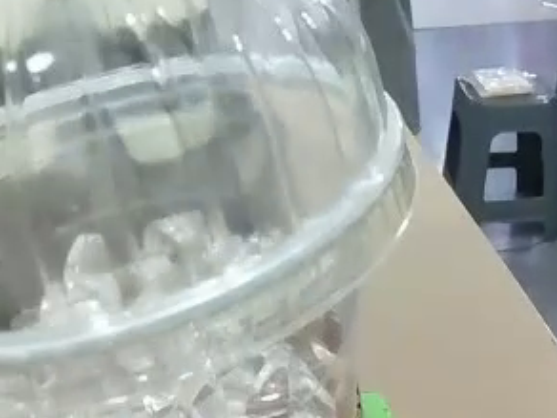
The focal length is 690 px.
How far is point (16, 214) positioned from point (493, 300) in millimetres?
255

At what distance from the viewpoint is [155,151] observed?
0.272 feet

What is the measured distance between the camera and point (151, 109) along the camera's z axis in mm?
84

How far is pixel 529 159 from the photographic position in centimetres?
198.0

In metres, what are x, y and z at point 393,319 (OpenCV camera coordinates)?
(0.050, 0.048, 0.294)

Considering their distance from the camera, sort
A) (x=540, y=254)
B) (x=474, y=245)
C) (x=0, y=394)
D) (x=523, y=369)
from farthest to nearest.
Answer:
(x=540, y=254) > (x=474, y=245) > (x=523, y=369) > (x=0, y=394)

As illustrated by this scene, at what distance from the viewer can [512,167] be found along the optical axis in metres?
2.03

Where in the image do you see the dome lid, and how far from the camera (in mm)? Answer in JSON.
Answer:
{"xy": [105, 159], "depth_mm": 82}

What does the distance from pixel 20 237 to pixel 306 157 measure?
37 mm

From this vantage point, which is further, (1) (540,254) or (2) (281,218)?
(1) (540,254)

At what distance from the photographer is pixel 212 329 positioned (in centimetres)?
8.2

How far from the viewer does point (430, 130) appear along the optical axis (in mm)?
2589

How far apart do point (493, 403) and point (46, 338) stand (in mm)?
206

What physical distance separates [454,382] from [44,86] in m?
0.21

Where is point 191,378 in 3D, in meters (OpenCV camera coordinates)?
(-0.011, 0.021, 0.085)

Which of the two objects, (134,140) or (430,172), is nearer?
(134,140)

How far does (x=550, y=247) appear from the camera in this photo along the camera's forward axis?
1827mm

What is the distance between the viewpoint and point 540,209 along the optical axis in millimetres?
1860
